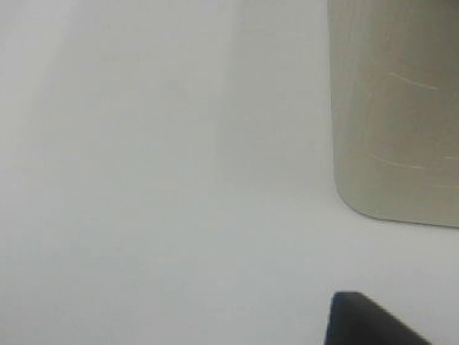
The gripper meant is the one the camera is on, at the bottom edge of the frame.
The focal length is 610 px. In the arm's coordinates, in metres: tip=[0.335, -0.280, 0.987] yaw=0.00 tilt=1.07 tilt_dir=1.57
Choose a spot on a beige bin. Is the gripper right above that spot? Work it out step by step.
Beige bin: at (441, 113)
Spot straight below the gripper: below the image
Error right in the image ≈ 0.161 m
Error up in the image ≈ 0.191 m
Image right, in the arm's axes = (cos(yaw), sin(yaw)) = (cos(0.00), sin(0.00)) = (1.000, 0.000)
Image up, in the arm's axes = (-sin(yaw), cos(yaw)) = (0.000, 1.000)
Move = error right × image right + error up × image up = 0.161 × (1.000, 0.000) + 0.191 × (0.000, 1.000) = (0.161, 0.191) m
Goal = tip + move = (0.335, -0.280) + (0.161, 0.191) = (0.496, -0.089) m
Distance to move = √(0.161² + 0.191²) = 0.250 m
Lined up (within 0.02 m)? 0.250 ≥ 0.02, so no
